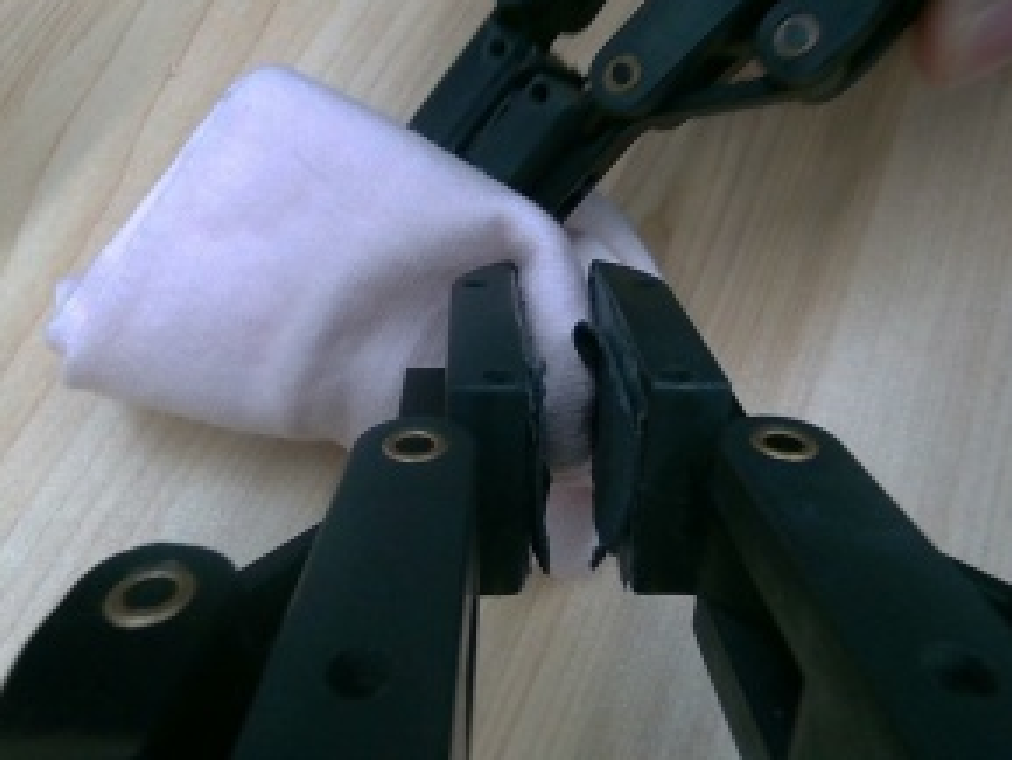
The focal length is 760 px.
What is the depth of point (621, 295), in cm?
9.0
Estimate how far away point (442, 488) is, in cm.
6.5
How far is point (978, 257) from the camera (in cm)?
15.1
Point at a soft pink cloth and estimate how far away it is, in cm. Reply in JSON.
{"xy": [253, 313], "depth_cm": 11.0}
